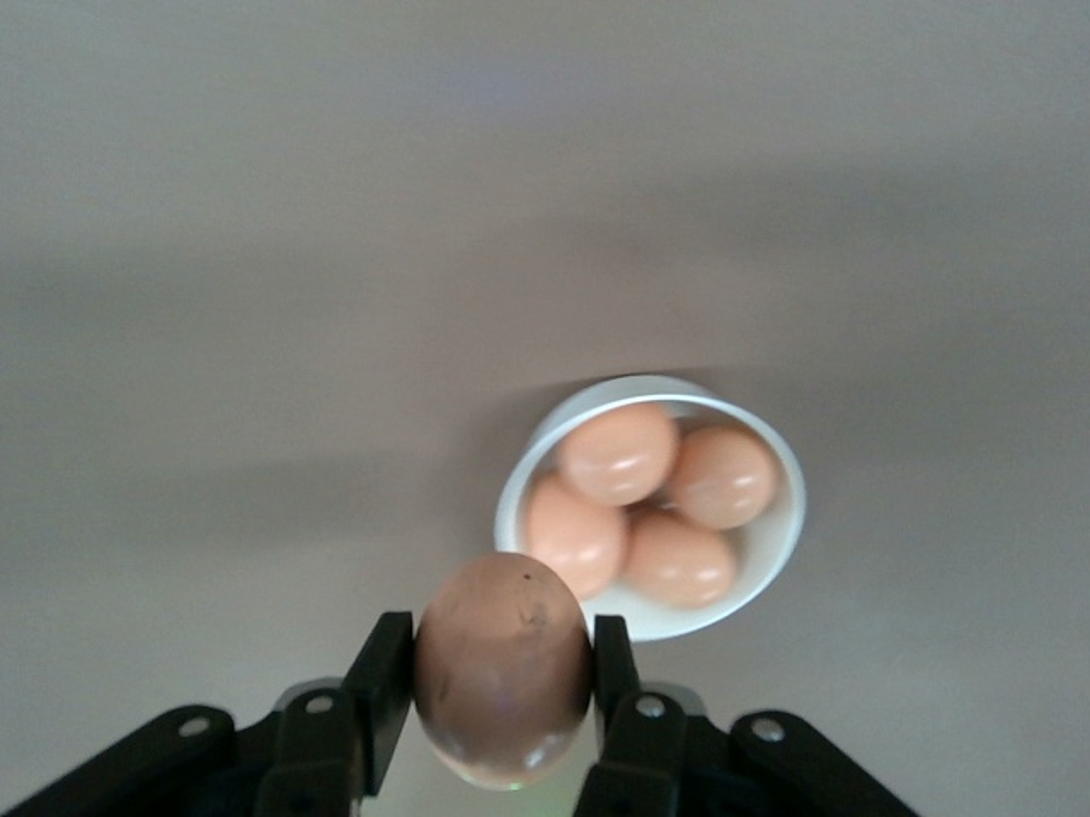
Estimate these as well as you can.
Input: Output the position of the orange-brown egg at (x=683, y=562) relative to the camera: x, y, z in cm, axes x forward, y left, z up.
Output: (27.0, -5.5, -6.2)
